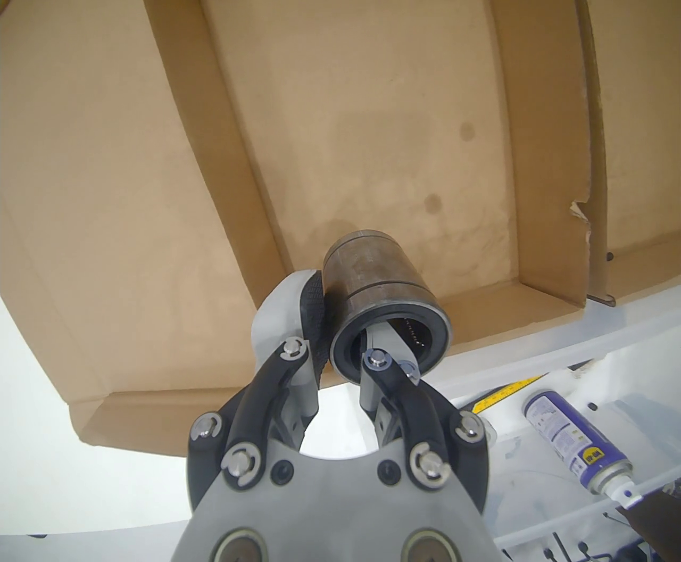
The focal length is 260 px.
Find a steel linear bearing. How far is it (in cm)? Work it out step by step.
Position in the image: (372, 282)
Endpoints: (324, 313), (433, 294)
Apparent size = √((433 − 324)² + (313 − 294)²) = 111 px
True size ≈ 5.1 cm
Distance from the camera = focal length × true size / apparent size = 260 × 5.1 / 111 = 11.9 cm
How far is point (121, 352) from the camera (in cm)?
21.2
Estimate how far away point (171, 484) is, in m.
0.297
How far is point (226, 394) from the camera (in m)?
0.189
